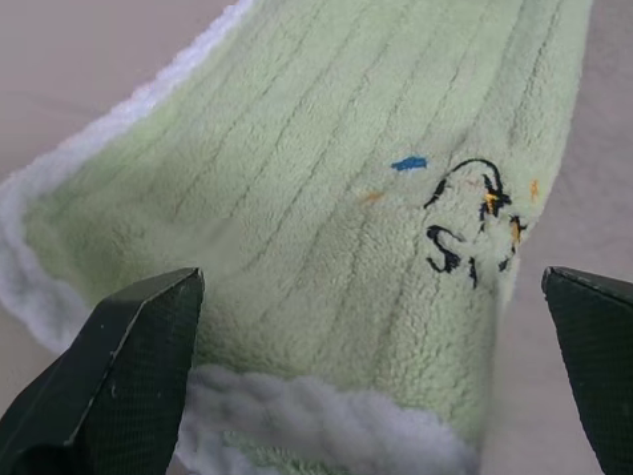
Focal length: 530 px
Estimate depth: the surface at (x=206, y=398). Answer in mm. 91
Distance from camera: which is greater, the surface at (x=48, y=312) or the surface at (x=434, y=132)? surface at (x=434, y=132)
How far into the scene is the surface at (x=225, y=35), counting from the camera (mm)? 167
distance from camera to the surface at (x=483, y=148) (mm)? 135
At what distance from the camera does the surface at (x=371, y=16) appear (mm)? 172
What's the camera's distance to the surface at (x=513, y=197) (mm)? 116
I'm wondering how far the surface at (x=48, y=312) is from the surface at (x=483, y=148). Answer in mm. 108
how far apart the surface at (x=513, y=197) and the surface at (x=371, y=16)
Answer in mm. 89
